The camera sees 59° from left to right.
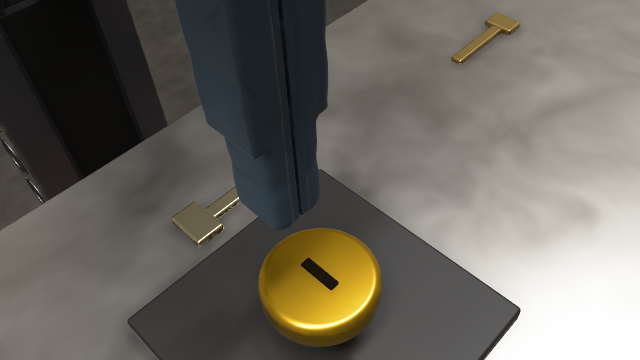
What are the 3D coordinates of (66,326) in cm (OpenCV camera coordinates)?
(-12.2, 7.0, 27.1)

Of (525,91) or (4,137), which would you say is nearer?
(525,91)

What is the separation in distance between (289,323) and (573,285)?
146mm

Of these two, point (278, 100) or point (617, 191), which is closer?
point (278, 100)

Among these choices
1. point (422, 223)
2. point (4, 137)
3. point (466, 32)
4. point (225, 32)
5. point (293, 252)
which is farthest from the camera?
point (4, 137)

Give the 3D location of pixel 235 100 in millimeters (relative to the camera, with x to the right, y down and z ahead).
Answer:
(-24, -22, 158)

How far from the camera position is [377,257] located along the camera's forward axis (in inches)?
10.96

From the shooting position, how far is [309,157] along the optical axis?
19.4 cm

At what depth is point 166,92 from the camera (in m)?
1.709

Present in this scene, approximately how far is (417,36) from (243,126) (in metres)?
0.283

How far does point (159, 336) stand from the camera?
0.255 m

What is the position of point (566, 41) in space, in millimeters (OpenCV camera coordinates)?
(177, -99, 404)

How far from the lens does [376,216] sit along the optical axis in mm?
295

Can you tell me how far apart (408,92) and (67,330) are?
24.5cm

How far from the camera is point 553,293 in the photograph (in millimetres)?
273

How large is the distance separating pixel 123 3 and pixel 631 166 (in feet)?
2.117

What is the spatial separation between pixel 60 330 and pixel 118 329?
1.11 inches

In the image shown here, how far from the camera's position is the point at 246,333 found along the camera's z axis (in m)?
0.255

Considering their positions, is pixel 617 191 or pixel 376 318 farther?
pixel 617 191

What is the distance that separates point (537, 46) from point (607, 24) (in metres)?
0.062

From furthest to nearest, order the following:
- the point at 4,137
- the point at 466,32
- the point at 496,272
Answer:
the point at 4,137 → the point at 466,32 → the point at 496,272

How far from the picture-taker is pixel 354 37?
417 millimetres

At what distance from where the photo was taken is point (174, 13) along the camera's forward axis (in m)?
1.993
